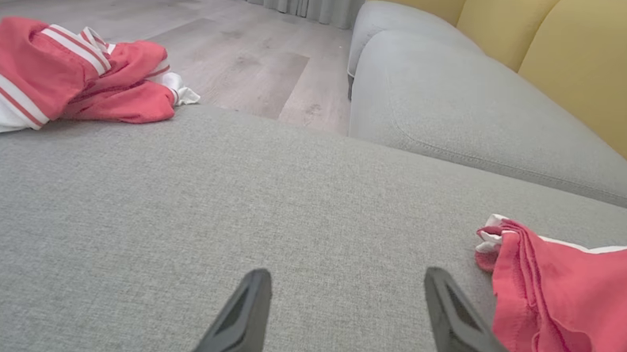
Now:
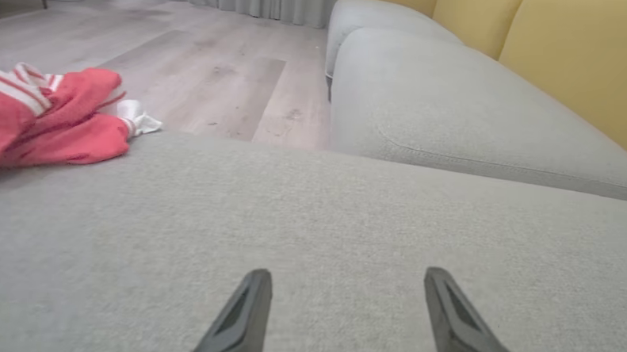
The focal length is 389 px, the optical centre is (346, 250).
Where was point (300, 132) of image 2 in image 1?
[318, 126]
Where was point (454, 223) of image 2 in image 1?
[462, 205]
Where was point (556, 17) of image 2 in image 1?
[576, 35]
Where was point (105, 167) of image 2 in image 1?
[153, 128]
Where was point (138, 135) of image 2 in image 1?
[180, 105]
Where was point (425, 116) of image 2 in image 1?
[442, 115]
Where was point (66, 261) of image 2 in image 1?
[124, 197]
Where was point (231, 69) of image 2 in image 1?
[255, 60]
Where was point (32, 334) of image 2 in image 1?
[98, 250]
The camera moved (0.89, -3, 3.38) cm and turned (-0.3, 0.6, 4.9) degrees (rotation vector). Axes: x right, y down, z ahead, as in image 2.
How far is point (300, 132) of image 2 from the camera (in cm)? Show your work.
Match in image 1: (318, 126)
Lens distortion: small
With the camera's turn undone = (318, 126) rotated by (0.3, -0.6, -4.9) degrees = (303, 127)
Disparity in y = 127 - 132 = -5 px, too small to triangulate
Estimated depth ≈ 140.6 cm
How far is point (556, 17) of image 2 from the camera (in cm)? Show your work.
Match in image 1: (576, 35)
Lens distortion: small
With the camera's turn undone = (576, 35) rotated by (0.3, -0.6, -4.9) degrees = (552, 15)
Disparity in x = 552 - 556 = -4 px, too small to triangulate
Estimated depth ≈ 117.3 cm
